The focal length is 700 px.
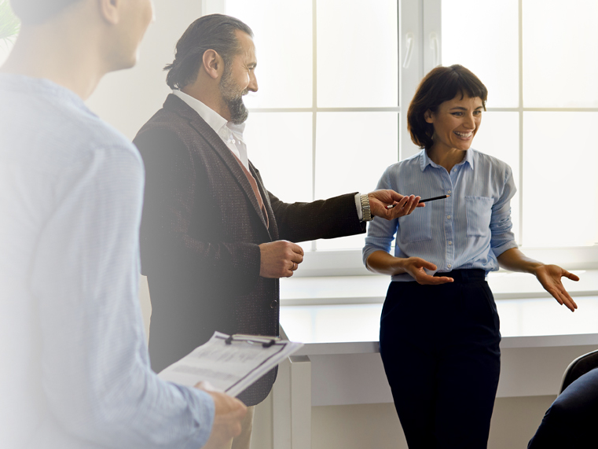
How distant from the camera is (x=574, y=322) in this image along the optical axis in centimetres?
226

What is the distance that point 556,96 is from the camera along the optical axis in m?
3.09

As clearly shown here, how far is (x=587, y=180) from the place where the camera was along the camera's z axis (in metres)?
3.13

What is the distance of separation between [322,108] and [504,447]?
1.54m

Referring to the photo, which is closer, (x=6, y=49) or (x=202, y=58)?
(x=202, y=58)

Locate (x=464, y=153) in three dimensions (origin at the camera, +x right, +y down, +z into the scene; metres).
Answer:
(0.49, -0.21, 2.07)

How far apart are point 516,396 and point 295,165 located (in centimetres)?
129

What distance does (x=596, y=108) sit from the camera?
309 centimetres

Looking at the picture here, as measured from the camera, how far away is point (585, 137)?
3112 mm

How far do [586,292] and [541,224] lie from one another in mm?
522

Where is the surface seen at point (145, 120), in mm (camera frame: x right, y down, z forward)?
(-559, -380, 2610)

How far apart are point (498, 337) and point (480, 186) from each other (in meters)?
0.43

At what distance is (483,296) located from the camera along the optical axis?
1.93 meters

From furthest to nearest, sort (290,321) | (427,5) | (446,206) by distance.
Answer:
1. (427,5)
2. (290,321)
3. (446,206)

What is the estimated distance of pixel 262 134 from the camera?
9.82 feet

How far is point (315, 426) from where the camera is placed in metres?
2.51

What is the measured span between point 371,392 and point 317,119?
1283 millimetres

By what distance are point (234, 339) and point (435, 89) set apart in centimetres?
126

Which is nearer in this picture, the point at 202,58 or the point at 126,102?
the point at 202,58

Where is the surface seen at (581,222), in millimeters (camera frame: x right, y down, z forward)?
(1291, -11, 3146)

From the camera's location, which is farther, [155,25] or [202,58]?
[155,25]

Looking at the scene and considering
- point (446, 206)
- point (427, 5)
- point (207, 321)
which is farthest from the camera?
point (427, 5)

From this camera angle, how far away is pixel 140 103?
2.60 m
